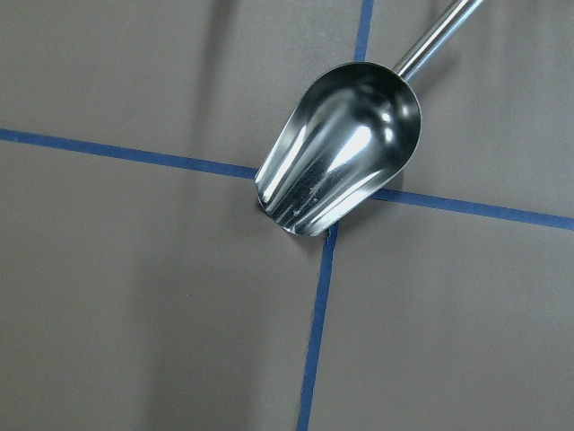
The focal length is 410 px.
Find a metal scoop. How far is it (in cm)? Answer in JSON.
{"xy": [340, 162], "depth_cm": 33.9}
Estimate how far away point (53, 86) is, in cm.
37.1
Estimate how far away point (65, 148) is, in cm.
36.5
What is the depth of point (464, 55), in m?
0.368
